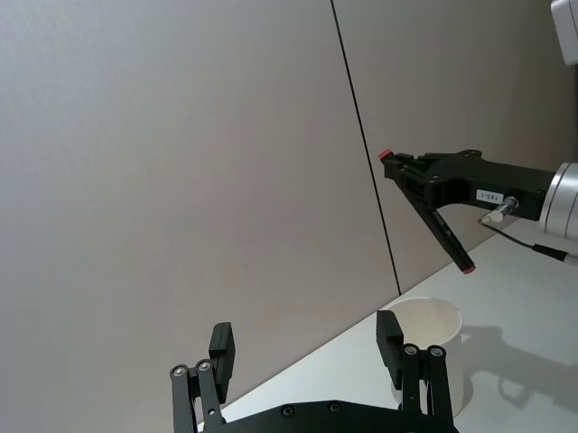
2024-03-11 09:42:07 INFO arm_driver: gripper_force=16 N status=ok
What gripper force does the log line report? The log line reports a gripper force of 16 N.
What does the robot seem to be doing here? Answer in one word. Grasping
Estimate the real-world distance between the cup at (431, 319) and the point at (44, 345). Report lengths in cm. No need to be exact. 43 centimetres
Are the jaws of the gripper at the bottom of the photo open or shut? The jaws are open, with a wide gap between them.
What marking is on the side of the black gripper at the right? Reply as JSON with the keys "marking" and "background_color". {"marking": "small label with dark print", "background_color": "white"}
